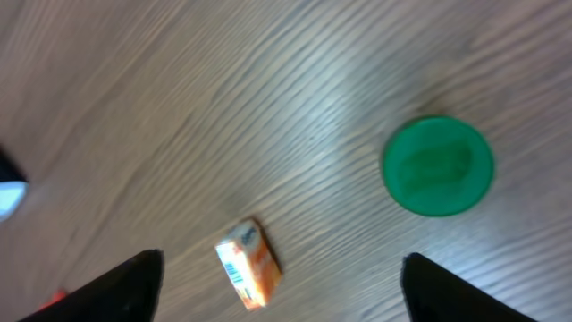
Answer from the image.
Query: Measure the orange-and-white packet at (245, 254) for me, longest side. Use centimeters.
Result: About 8 centimeters.
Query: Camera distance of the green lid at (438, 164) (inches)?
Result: About 7 inches.
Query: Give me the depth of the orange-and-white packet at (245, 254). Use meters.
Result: About 0.28 meters.
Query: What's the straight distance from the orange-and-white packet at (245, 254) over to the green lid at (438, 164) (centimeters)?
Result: About 19 centimeters.
